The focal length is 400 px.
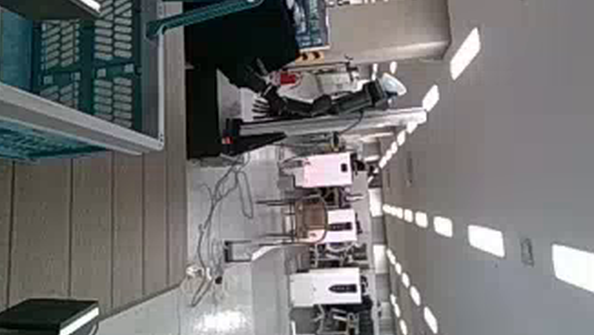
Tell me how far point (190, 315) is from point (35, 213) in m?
2.310

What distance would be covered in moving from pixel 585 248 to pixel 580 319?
558 mm

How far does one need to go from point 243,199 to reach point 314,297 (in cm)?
261.4

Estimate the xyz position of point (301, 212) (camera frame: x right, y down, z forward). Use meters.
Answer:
(0.055, 0.571, 5.055)

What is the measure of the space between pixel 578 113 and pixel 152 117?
10.692 feet

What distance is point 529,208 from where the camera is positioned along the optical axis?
363.5 cm

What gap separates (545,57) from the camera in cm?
317.5

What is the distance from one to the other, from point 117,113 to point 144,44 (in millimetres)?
78

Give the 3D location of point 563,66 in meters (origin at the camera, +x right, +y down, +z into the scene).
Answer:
(1.985, -0.755, 2.934)

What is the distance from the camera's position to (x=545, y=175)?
10.880 ft

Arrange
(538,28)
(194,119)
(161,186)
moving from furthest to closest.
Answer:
(538,28), (194,119), (161,186)

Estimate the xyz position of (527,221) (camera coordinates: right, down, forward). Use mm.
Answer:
(2133, 500, 3678)

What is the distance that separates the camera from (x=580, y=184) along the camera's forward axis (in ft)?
9.410

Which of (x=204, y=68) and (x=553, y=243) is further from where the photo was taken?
(x=553, y=243)

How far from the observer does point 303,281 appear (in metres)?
5.902

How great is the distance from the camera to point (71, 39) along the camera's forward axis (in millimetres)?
432

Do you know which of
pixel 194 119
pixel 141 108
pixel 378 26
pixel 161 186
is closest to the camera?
pixel 141 108

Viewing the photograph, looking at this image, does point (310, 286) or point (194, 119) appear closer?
point (194, 119)

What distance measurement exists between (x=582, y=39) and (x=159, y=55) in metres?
3.210

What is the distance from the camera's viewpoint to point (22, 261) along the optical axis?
1.366ft

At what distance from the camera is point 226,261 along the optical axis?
3.306 metres

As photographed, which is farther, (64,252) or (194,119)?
(194,119)

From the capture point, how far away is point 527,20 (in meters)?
3.395
